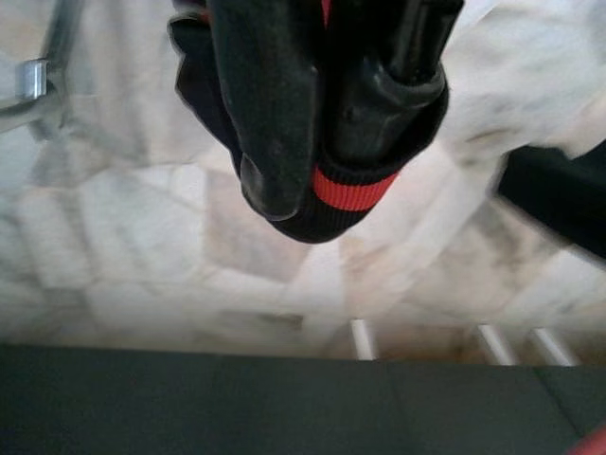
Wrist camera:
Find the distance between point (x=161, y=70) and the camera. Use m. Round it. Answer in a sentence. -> The estimated depth of point (x=161, y=70) from the camera is 0.66 meters.
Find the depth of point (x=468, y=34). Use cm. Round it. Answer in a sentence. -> Point (x=468, y=34) is at a depth of 66 centimeters.
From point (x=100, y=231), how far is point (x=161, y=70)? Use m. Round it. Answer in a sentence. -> The distance separating point (x=100, y=231) and point (x=161, y=70) is roughly 0.39 meters.
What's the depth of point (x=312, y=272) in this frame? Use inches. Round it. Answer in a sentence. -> Point (x=312, y=272) appears at a camera distance of 37 inches.
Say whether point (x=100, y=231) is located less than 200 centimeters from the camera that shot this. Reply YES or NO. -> YES
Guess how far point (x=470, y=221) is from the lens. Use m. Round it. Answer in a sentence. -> In camera coordinates, point (x=470, y=221) has a depth of 0.89 meters.
